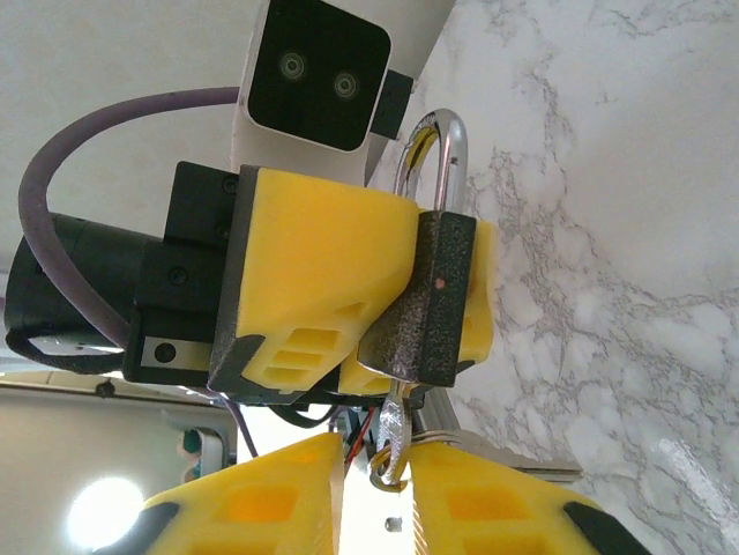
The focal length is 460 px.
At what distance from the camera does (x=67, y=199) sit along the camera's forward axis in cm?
59.7

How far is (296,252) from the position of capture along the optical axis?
0.266 feet

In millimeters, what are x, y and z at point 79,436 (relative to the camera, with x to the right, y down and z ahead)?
(-1830, 977, 2839)

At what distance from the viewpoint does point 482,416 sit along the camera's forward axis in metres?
0.30

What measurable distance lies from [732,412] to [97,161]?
65.7cm

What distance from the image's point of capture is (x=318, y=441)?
0.09m

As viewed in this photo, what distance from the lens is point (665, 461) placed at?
0.19 m

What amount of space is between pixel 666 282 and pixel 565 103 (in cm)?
14.3

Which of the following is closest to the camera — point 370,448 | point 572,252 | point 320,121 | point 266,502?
point 266,502

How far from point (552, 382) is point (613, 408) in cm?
4.0

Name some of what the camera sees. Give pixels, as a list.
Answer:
- silver key [393,431]

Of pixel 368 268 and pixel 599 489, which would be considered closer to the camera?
pixel 368 268

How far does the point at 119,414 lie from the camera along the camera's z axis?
9.912ft

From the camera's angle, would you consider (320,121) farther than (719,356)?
No

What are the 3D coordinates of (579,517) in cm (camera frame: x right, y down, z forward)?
(2.8, 3.2, 6.0)

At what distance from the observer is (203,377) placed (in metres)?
0.14

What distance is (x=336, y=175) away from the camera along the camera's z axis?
15.9 centimetres

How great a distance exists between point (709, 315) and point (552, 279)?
9.0 cm
